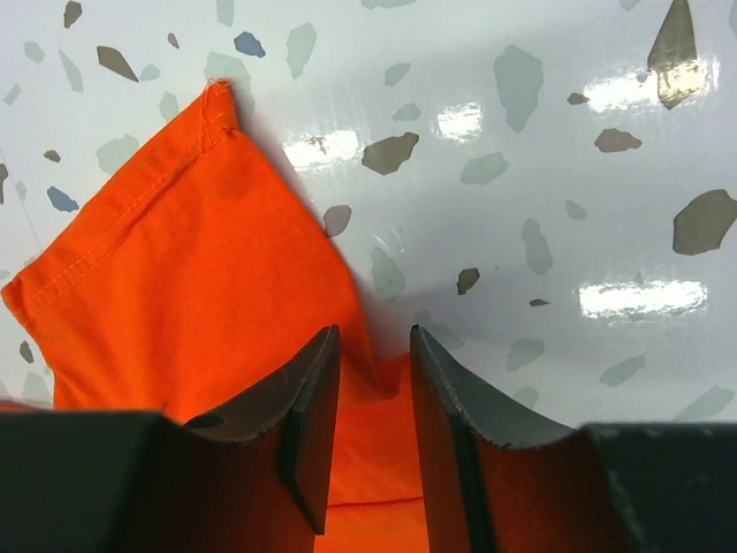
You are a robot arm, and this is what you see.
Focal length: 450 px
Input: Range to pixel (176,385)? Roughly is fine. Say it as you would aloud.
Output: Twenty centimetres
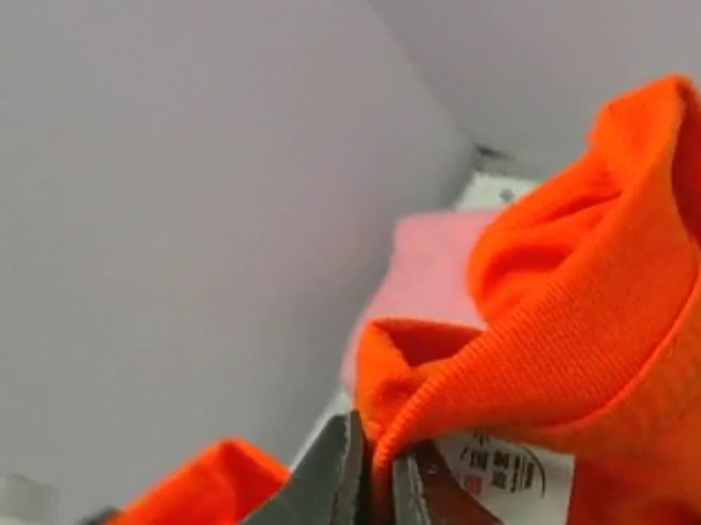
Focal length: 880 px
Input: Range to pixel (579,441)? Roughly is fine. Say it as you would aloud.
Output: Fourteen centimetres
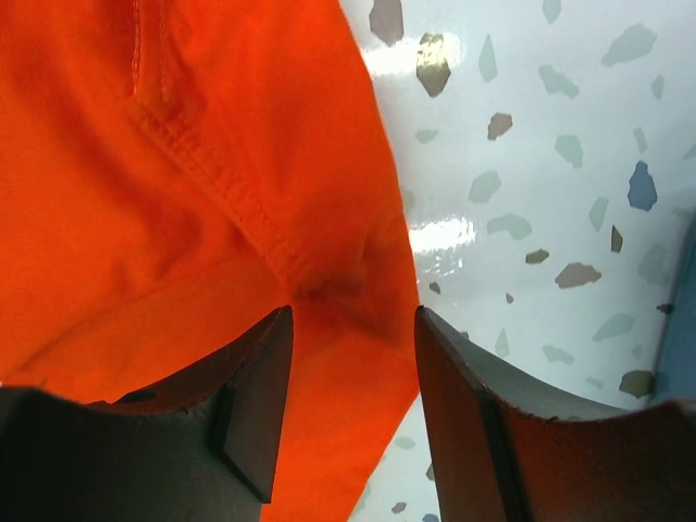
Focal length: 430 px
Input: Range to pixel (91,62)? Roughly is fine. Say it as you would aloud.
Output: Thirteen centimetres
